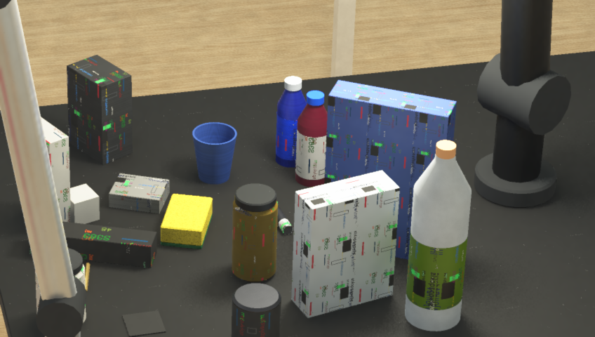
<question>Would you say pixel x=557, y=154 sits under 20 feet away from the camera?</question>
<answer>Yes.</answer>
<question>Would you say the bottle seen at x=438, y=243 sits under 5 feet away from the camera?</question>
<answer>No.</answer>
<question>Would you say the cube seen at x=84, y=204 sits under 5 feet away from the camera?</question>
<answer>No.</answer>
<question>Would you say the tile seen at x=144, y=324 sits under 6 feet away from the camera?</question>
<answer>No.</answer>
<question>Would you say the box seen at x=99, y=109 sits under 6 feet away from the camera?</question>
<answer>No.</answer>
